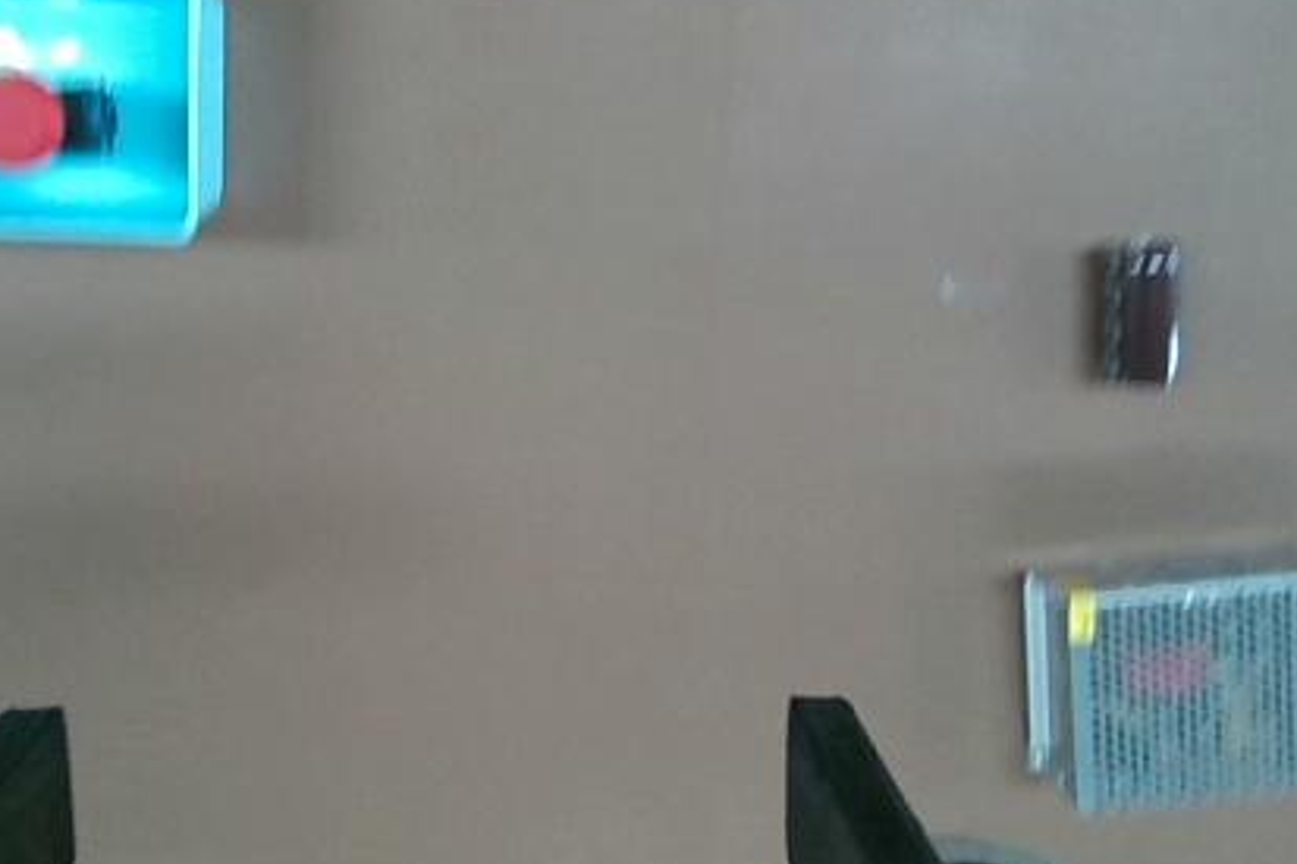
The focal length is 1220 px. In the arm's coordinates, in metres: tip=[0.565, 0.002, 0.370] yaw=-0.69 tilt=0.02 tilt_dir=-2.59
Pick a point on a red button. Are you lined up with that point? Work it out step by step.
Red button: at (10, 127)
Where the gripper would land: (496, 319)
Error right in the image ~ -0.176 m
Error up in the image ~ 0.086 m
Image right, in the arm's axes = (cos(yaw), sin(yaw)) = (cos(-0.69), sin(-0.69)) = (0.771, -0.637)
Image up, in the arm's axes = (-sin(yaw), cos(yaw)) = (0.637, 0.771)
Move = error right * image right + error up * image up = -0.176 * (0.771, -0.637) + 0.086 * (0.637, 0.771) = (-0.081, 0.178) m
Goal = tip + move = (0.565, 0.002) + (-0.081, 0.178) = (0.484, 0.180) m
Distance to move = sqrt((-0.081)**2 + 0.178**2) = 0.196 m
Lined up (within 0.02 m)? 0.196 >= 0.02, so no
